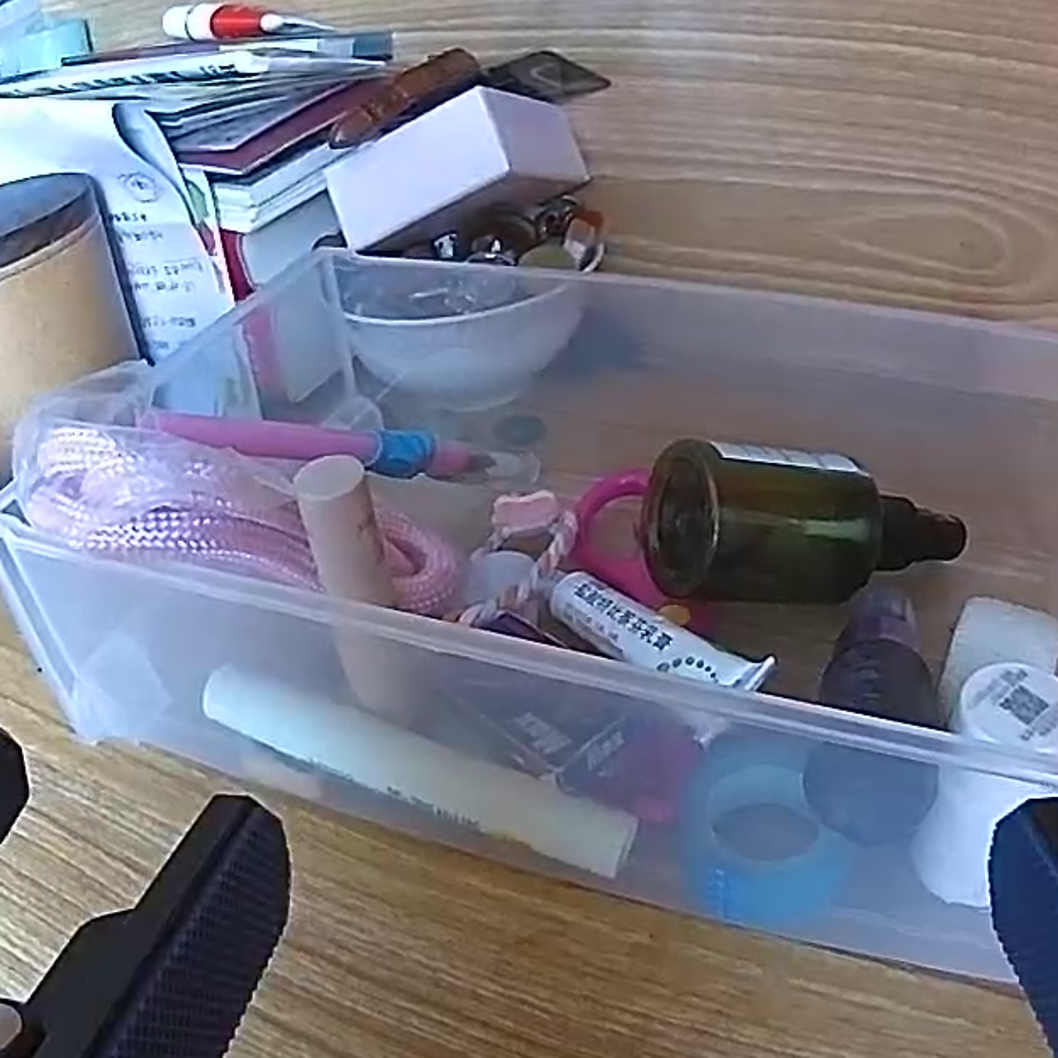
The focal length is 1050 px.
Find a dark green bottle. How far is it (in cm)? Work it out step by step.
Location: (741, 524)
Endpoints: (801, 602), (807, 451)
Size in the image = sqrt((807 - 801)^2 + (602 - 451)^2) = 151 px
Real size ≈ 3.9 cm
Distance = focal length * real size / size in the image = 1050 * 3.9 / 151 = 27.1 cm
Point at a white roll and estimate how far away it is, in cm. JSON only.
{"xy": [996, 631], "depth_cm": 22.4}
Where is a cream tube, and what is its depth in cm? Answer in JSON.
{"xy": [280, 716], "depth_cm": 22.2}
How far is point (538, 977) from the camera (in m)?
0.206
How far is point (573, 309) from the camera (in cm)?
31.1
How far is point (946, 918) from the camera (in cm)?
18.6
